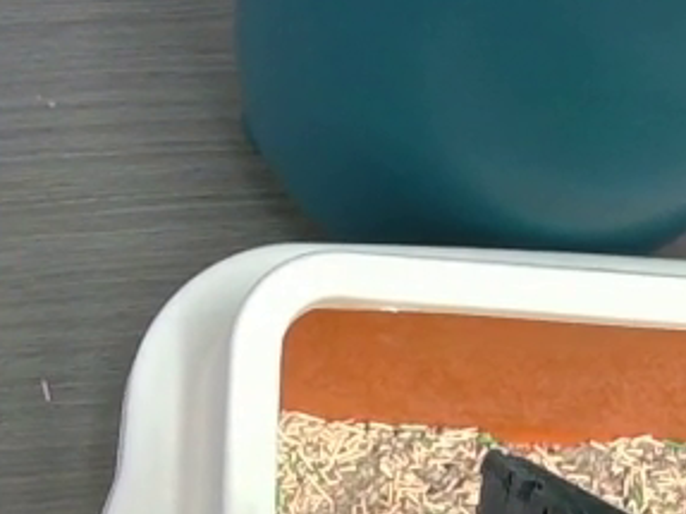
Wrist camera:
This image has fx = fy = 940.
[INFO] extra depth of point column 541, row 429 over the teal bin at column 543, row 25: 15.6 cm
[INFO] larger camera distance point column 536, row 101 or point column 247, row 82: Point column 247, row 82
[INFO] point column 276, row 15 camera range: 29.8 cm
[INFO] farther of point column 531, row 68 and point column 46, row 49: Point column 46, row 49
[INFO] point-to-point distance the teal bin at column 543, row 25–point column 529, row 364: 13.3 cm
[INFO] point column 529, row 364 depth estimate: 32.6 cm
